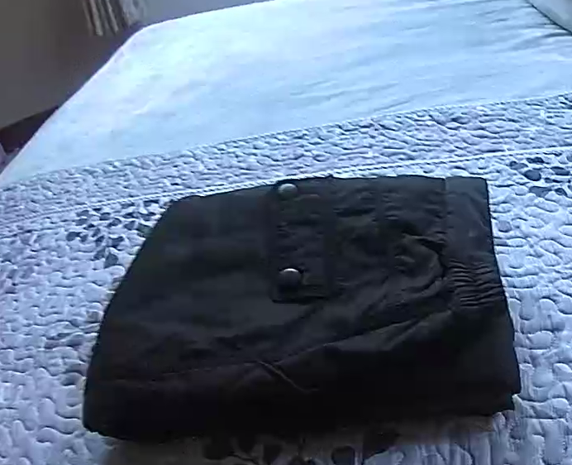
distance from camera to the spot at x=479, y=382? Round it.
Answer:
30 cm
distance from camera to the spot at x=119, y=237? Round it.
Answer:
62 cm
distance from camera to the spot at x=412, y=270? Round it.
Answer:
33 cm
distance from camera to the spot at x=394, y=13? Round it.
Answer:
121 cm
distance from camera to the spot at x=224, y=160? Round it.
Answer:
72 cm
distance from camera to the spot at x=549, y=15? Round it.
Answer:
102 cm
